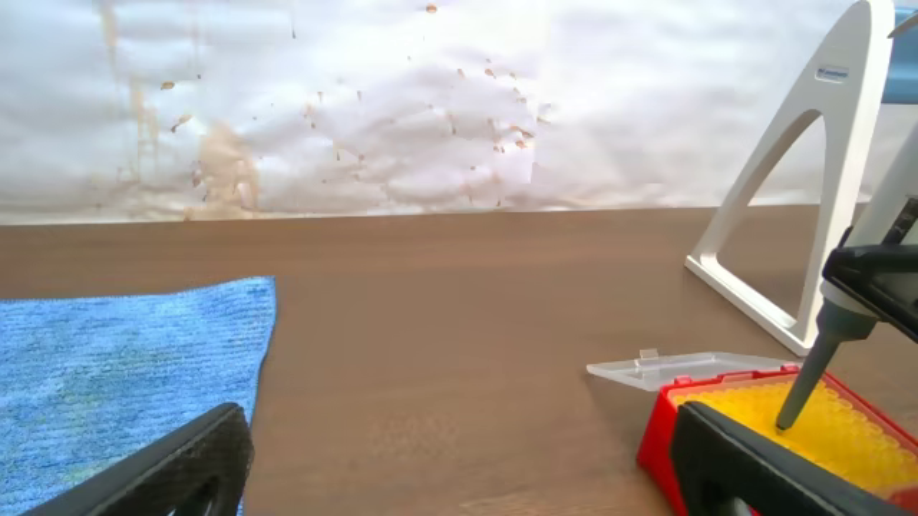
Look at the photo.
how much further does the gripper need to advance to be level with the blue cloth at (116, 380)
I need it in centimetres. Answer: Around 16.9 centimeters.
The blue cloth at (116, 380) sideways from the fingers: how far? I need it in centimetres. Answer: Left by 25.0 centimeters.
